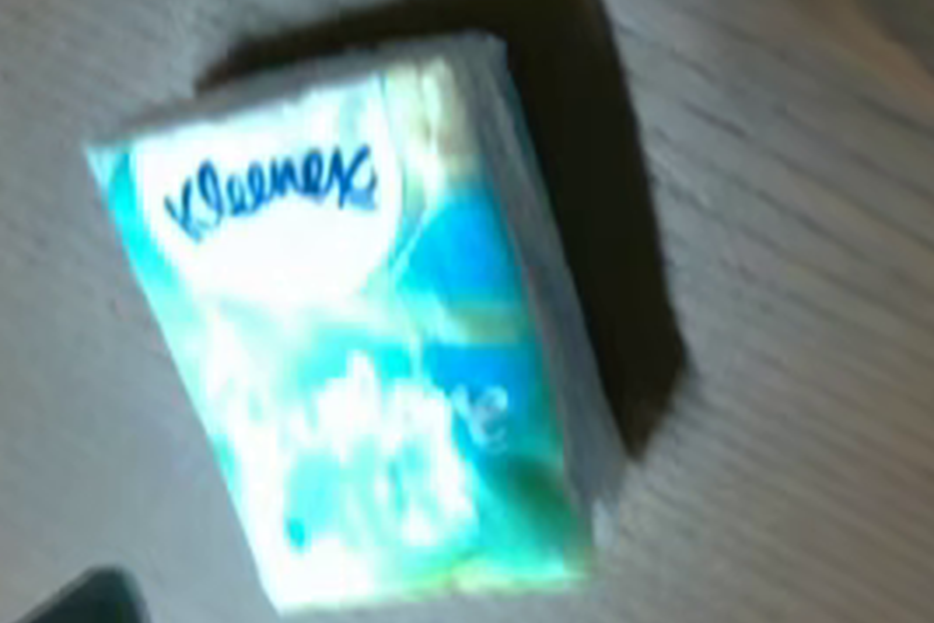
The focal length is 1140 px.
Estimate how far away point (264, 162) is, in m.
0.137
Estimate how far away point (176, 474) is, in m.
0.201
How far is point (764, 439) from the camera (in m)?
0.169
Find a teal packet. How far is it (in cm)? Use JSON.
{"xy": [327, 201], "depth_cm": 13.7}
